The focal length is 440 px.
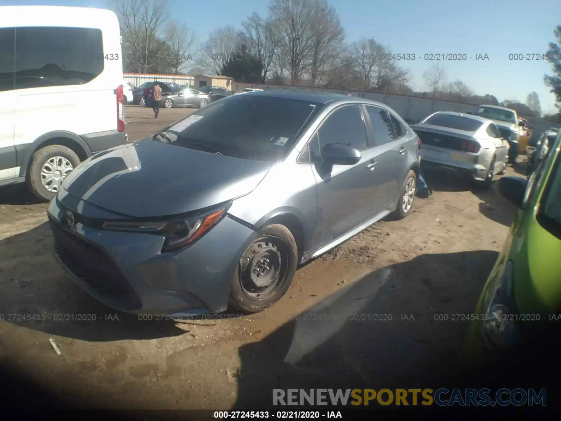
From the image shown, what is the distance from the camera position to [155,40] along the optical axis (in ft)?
190

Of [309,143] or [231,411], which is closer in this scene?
[231,411]

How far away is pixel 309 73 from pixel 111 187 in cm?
5547

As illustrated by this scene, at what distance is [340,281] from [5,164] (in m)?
4.08

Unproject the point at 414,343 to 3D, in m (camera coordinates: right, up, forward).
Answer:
(0.99, -0.99, 3.22)

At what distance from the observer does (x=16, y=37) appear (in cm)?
508

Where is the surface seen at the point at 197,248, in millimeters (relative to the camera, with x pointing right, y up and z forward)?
(-527, -241, 2773)

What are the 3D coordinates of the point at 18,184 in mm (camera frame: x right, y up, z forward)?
(-3820, 381, 6355)

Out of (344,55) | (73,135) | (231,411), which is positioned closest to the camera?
(231,411)

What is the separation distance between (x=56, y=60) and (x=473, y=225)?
5.92m

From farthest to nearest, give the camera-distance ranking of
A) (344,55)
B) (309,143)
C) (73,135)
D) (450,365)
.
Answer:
(344,55) → (73,135) → (309,143) → (450,365)

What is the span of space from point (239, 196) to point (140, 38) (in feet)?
199

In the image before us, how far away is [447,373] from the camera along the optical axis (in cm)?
293

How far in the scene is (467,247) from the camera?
5.24 metres

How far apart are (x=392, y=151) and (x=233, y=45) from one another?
66.5m

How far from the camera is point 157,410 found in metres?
2.46

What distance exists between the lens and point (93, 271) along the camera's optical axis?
293 cm

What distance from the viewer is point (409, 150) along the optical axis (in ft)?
18.0

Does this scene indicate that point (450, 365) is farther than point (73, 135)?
No

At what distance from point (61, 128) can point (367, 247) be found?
406 centimetres

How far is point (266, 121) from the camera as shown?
13.0 ft

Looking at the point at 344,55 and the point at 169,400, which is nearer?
the point at 169,400

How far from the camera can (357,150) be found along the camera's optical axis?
12.8 feet
